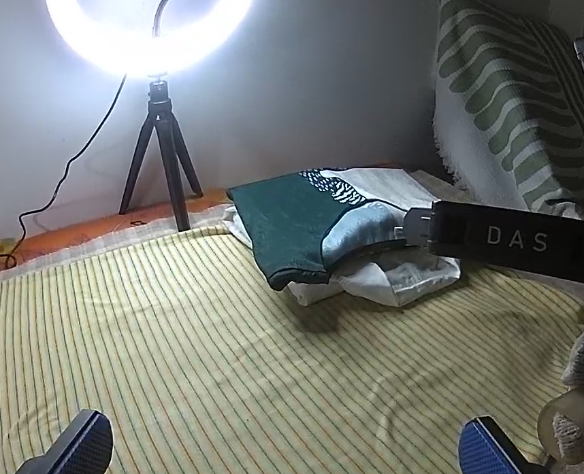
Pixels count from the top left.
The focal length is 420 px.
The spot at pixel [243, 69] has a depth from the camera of 23.0 in.
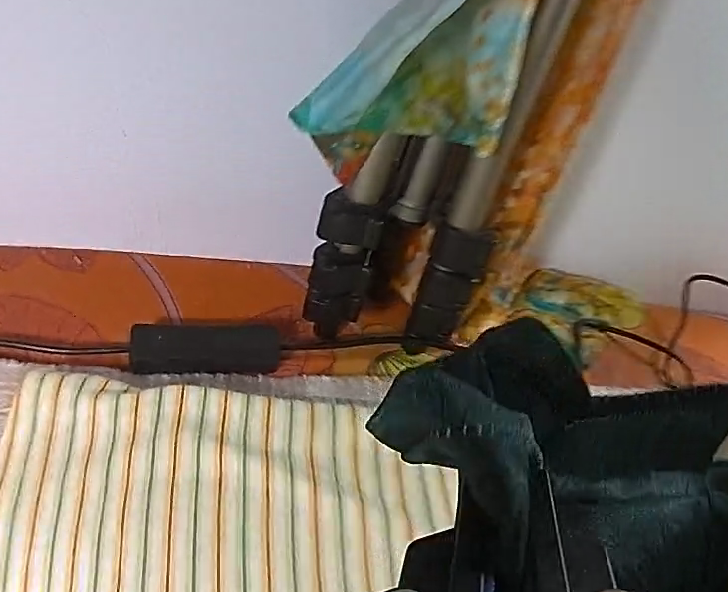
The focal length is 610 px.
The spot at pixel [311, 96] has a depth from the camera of 8.1 in.
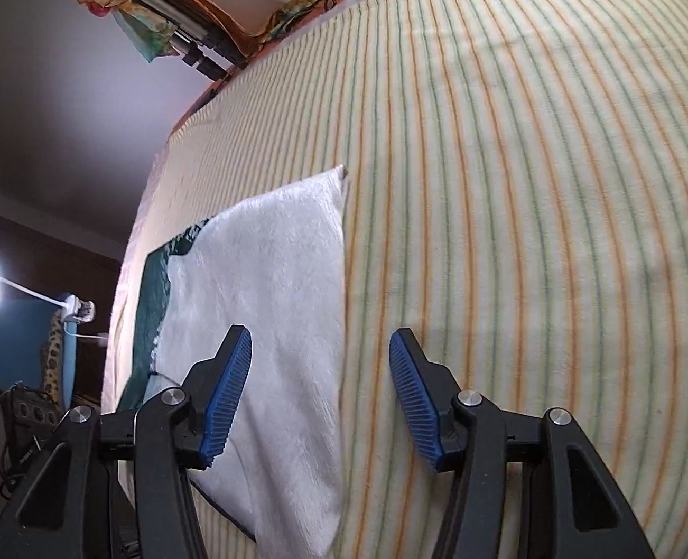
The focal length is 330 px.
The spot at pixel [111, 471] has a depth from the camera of 2.3 in.
